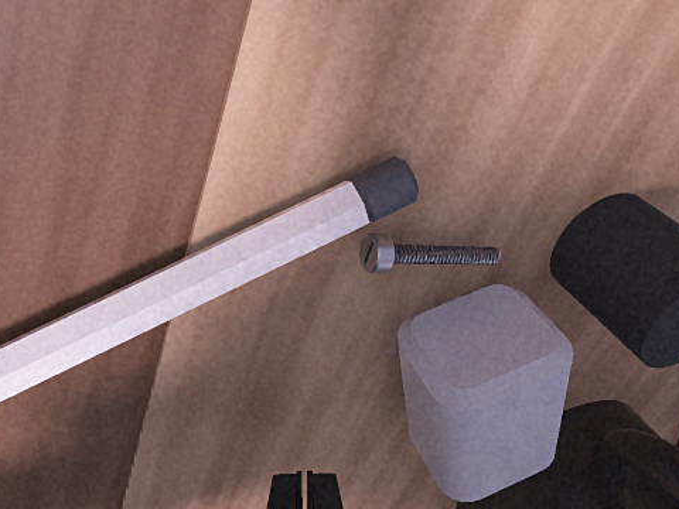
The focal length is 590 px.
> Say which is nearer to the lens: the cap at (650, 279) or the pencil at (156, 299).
the pencil
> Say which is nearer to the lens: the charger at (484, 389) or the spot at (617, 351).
the charger at (484, 389)
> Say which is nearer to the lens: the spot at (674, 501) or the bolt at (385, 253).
the bolt at (385, 253)
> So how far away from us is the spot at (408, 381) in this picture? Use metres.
0.133 m
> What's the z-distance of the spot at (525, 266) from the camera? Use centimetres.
14.0 cm
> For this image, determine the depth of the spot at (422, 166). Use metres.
0.110 m
